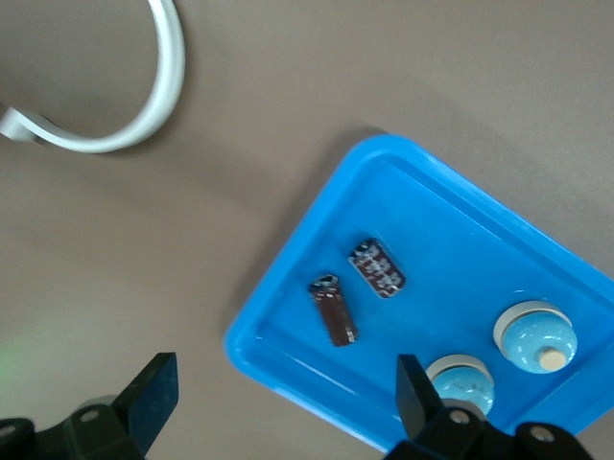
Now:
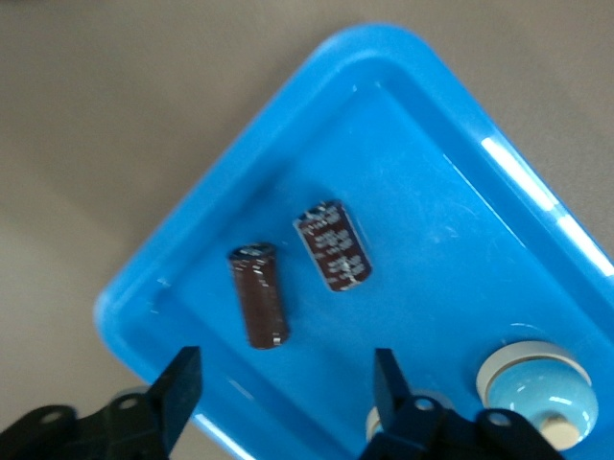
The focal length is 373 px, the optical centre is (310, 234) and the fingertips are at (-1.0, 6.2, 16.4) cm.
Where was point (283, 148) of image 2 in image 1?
[333, 216]
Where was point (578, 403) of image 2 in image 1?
[563, 337]
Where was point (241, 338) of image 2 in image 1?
[326, 342]
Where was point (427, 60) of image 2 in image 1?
[414, 152]
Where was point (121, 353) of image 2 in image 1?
[247, 370]
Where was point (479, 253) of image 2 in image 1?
[476, 253]
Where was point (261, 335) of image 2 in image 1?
[340, 337]
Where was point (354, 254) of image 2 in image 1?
[393, 272]
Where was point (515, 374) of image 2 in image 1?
[518, 326]
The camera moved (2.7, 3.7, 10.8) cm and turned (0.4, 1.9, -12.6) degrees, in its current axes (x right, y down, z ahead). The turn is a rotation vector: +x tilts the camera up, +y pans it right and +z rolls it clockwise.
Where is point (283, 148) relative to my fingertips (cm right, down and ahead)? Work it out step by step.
Same point in image 1: (333, 216)
Lens distortion: small
With the camera's turn undone = (333, 216) rotated by (-0.4, -1.9, 12.6) degrees = (324, 223)
Disparity in y = 223 - 148 = 75 px
Pixels from centre = 223 - 234 = -11 px
Depth = (focal length * move down - pixels from centre * move ahead) / disparity = (373 * 3.7 - (-11) * 10.8) / 75 = (1380.1 - (-118.8)) / 75 = 1498.9 / 75 = 20.0 cm
Right of the camera = (x - centre x) * depth / focal length = (283 - 310) * 20.0 / 373 = -1.4 cm
Down from the camera = (y - centre y) * depth / focal length = (148 - 234) * 20.0 / 373 = -4.6 cm
Offset = (right, down, depth) - fingertips = (-1.4, -4.6, 20.0) - (-1.0, 6.2, 16.4) = (-0.4, -10.8, 3.6) cm
Between the fingers? no
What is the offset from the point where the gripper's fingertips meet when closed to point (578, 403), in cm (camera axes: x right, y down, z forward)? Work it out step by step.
Same point in image 1: (563, 337)
Lens distortion: small
With the camera's turn undone = (563, 337) rotated by (-0.4, -1.9, 12.6) degrees = (518, 388)
Disparity in x = 518 - 578 = -60 px
Pixels from centre = 518 - 310 = 208 px
Depth = (focal length * move right - pixels from centre * move ahead) / disparity = (373 * 2.7 - 208 * 10.8) / (-60) = (1007.1 - 2246.4) / (-60) = -1239.3 / (-60) = 20.7 cm
Right of the camera: about 15.1 cm
Down from the camera: about 9.5 cm
Offset = (right, down, depth) - fingertips = (15.1, 9.5, 20.7) - (-1.0, 6.2, 16.4) = (16.1, 3.3, 4.3) cm
Between the fingers? no
